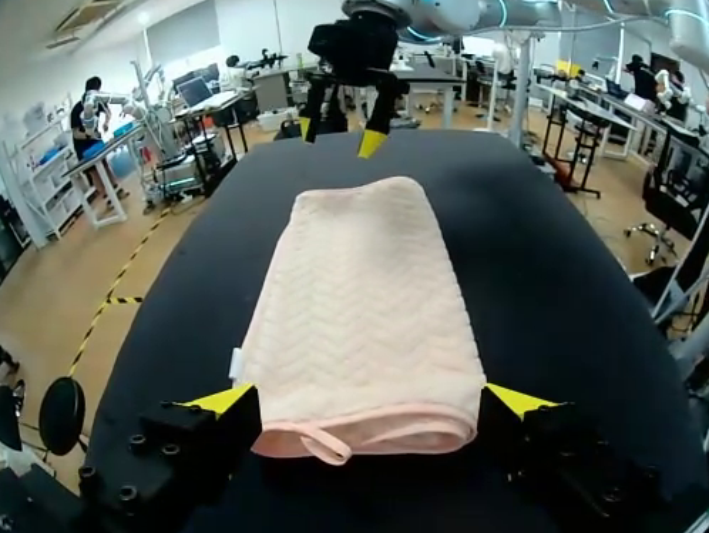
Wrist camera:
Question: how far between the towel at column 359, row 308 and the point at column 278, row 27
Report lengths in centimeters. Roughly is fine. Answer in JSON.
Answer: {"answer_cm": 428}

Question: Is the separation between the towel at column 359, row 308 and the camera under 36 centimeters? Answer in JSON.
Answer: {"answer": true}

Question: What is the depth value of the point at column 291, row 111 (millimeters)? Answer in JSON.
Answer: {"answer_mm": 2897}

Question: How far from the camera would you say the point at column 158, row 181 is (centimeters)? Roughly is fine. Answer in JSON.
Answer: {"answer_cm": 205}

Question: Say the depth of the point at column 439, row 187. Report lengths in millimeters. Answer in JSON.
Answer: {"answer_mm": 476}

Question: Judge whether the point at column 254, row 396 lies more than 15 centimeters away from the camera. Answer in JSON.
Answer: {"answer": false}

